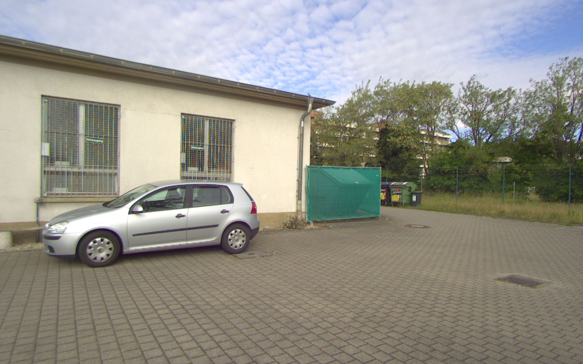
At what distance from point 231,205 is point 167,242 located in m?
1.51

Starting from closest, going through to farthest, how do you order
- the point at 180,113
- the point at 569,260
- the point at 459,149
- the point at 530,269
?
the point at 530,269
the point at 569,260
the point at 180,113
the point at 459,149

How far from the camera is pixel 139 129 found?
8.64 meters

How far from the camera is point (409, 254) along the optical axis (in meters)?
7.61

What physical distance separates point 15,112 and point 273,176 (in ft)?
21.9

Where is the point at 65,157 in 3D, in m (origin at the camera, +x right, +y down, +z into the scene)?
(-5.33, -0.55, 7.83)

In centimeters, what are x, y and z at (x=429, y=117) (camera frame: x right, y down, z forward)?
(1462, -654, 3679)

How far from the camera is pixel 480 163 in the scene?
3116cm

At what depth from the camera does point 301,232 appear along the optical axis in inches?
384

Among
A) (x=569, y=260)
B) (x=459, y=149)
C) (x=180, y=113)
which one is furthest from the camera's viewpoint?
(x=459, y=149)

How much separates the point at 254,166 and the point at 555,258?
25.6ft

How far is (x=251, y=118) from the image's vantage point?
10.5 meters

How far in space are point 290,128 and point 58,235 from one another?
7.40m

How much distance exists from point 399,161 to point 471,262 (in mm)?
34536

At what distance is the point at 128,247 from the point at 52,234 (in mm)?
1201

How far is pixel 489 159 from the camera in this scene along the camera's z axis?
34260 mm

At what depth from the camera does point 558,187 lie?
1095 inches

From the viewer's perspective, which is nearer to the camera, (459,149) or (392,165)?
(459,149)

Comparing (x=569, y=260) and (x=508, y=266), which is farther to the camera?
(x=569, y=260)

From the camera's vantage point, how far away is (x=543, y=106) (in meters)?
29.0

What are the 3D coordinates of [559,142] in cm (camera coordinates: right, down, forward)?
(2230, -315, 2921)

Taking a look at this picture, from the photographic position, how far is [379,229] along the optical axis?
11.0 meters

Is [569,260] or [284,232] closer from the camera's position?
[569,260]
